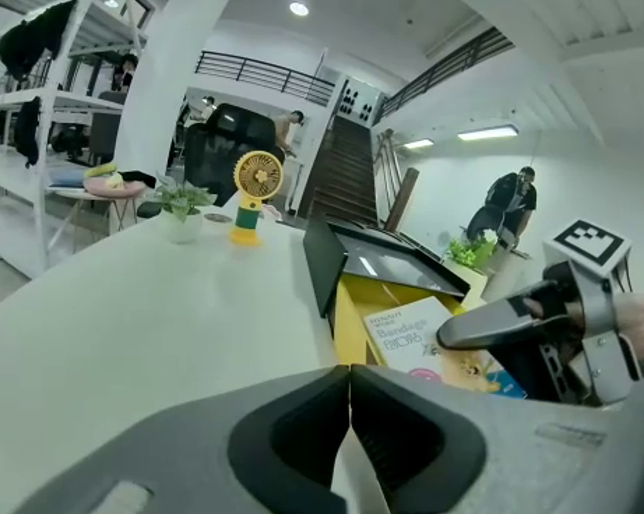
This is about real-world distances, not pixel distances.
[INFO] range the spot at 278,217 to the spot at 187,196: 0.86 meters
[INFO] the spot at 278,217 z-depth: 1.11 meters
[INFO] spatial distance the spot at 416,94 to the spot at 534,166: 2.86 meters
[INFO] farther object (the spot at 416,94 | the spot at 187,196): The spot at 416,94
